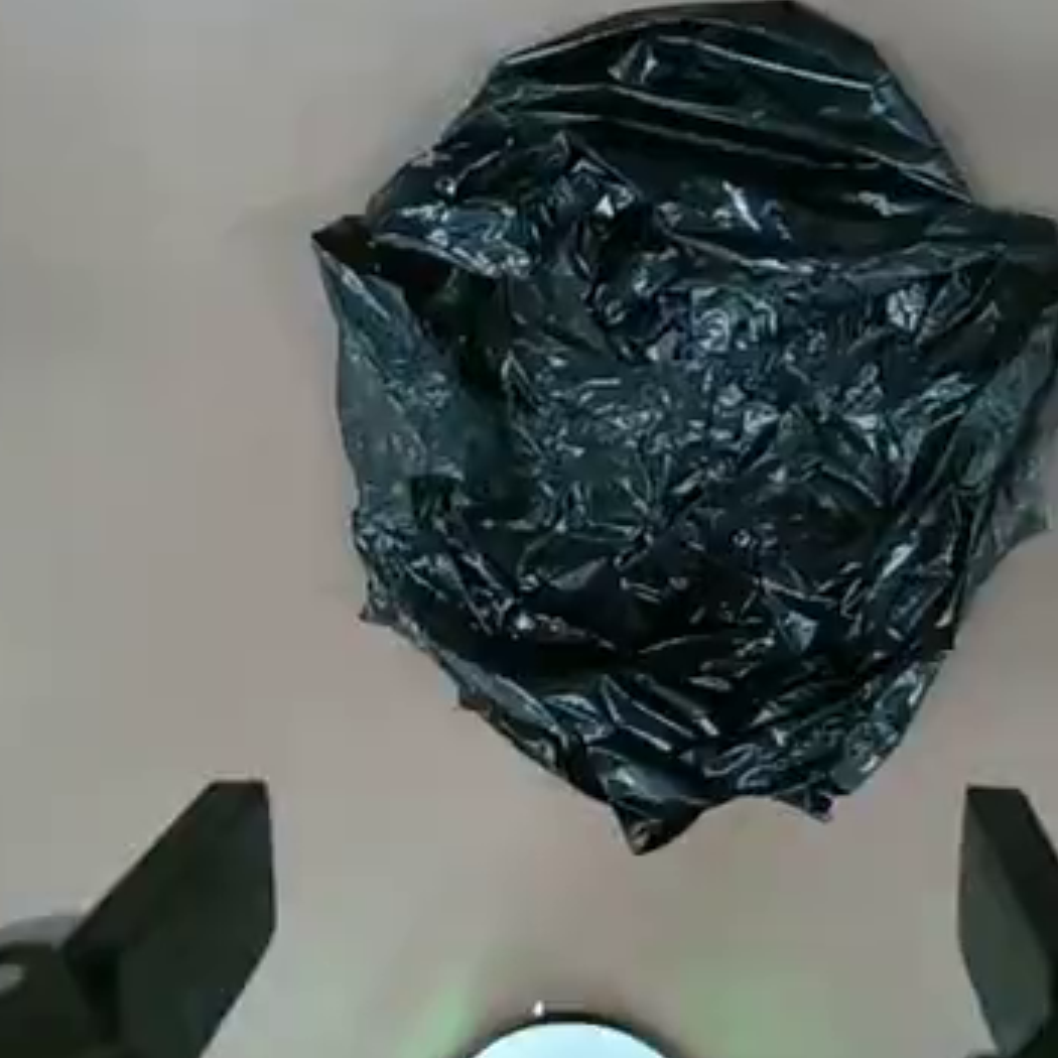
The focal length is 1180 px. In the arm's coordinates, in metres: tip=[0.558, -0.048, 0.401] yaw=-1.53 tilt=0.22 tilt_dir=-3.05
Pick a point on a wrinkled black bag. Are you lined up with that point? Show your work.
Wrinkled black bag: pixel (702, 376)
Spot straight below the gripper: (671, 250)
Offset right in the image ≈ 0.013 m
Offset up in the image ≈ -0.063 m
Image right, in the arm's axes = (cos(yaw), sin(yaw)) = (cos(-1.53), sin(-1.53)) = (0.041, -0.999)
Image up, in the arm's axes = (-sin(yaw), cos(yaw)) = (0.999, 0.041)
Move = offset right × image right + offset up × image up = 0.013 × (0.041, -0.999) + (-0.063) × (0.999, 0.041) = (-0.062, -0.016) m
Target = tip + move = (0.558, -0.048) + (-0.062, -0.016) = (0.496, -0.064) m
Distance to move = √((-0.062)² + (-0.016)²) = 0.064 m
Lined up (within 0.02 m)? 0.064 ≥ 0.02, so no
